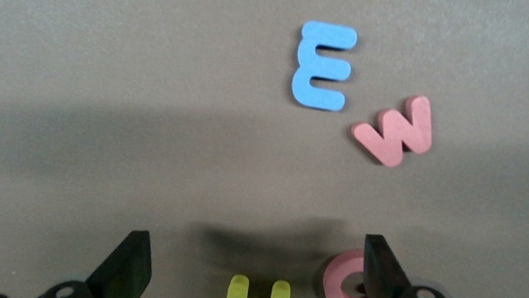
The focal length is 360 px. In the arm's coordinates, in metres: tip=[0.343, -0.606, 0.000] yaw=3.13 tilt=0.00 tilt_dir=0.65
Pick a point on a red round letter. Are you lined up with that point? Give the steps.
Red round letter: at (337, 284)
Where the gripper would land: (259, 242)
Error right in the image ≈ 0.035 m
Error up in the image ≈ -0.018 m
Image right, in the arm's axes = (cos(yaw), sin(yaw)) = (cos(3.13), sin(3.13)) = (-1.000, 0.012)
Image up, in the arm's axes = (-sin(yaw), cos(yaw)) = (-0.012, -1.000)
Move = error right × image right + error up × image up = 0.035 × (-1.000, 0.012) + (-0.018) × (-0.012, -1.000) = (-0.035, 0.018) m
Goal = tip + move = (0.343, -0.606) + (-0.035, 0.018) = (0.308, -0.588) m
Distance to move = √((-0.035)² + 0.018²) = 0.039 m
Lined up (within 0.02 m)? 0.039 ≥ 0.02, so no
